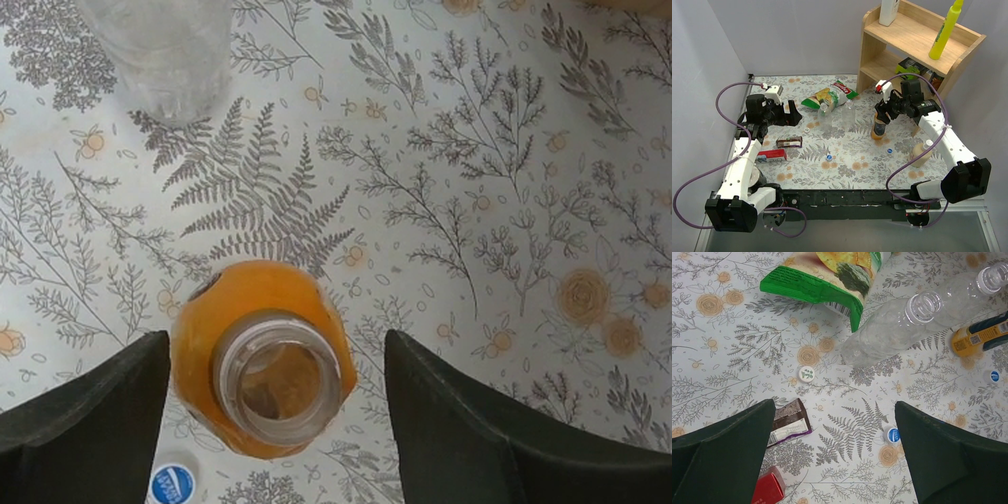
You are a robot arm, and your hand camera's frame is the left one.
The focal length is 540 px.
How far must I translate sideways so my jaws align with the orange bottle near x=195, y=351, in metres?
0.022m left
